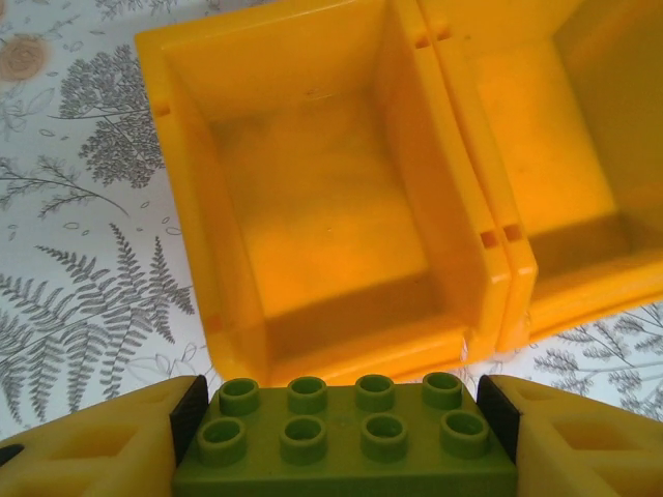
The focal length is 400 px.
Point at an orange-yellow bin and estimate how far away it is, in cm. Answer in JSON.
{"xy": [342, 235], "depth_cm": 23.5}
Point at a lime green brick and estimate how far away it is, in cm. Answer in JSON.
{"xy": [376, 437], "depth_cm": 7.4}
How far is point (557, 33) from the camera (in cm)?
24.9
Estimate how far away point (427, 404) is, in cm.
9.0
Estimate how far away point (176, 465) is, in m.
0.073
